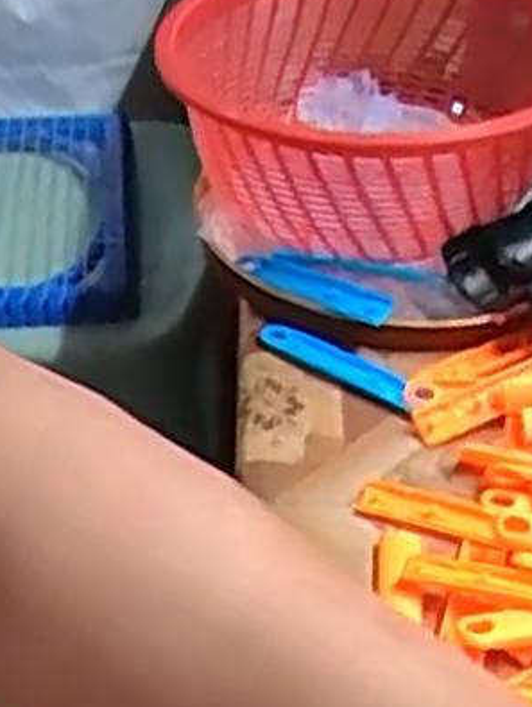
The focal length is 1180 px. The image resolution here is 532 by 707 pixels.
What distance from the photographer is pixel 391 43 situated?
62.8 centimetres

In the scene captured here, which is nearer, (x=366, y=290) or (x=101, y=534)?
(x=101, y=534)

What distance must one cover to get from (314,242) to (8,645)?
0.262m

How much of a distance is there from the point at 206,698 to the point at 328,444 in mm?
202

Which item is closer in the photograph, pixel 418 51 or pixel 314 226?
pixel 314 226

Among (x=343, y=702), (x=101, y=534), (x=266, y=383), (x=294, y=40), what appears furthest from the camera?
(x=294, y=40)

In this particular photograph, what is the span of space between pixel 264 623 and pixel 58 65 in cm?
102.2

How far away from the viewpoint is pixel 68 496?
0.961ft

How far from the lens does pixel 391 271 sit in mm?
503

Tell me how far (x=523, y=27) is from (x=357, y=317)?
18.5cm

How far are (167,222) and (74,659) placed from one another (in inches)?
42.51

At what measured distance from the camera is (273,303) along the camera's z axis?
0.501 m

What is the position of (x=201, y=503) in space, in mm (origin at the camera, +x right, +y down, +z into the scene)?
(-16, 37, 293)

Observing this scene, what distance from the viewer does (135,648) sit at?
10.47 inches

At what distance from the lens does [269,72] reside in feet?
2.025

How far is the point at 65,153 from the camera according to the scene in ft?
3.884

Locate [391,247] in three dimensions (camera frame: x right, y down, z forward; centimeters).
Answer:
(5.1, -4.3, 50.6)

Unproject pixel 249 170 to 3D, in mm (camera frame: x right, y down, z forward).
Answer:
(-7, -73, 487)

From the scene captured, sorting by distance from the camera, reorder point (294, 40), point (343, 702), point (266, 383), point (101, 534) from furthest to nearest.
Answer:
point (294, 40), point (266, 383), point (101, 534), point (343, 702)

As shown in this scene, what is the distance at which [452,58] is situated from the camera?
62.0cm

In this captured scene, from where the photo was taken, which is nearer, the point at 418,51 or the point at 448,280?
the point at 448,280

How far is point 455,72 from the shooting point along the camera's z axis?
25.32 inches

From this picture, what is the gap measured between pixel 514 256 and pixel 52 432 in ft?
0.851
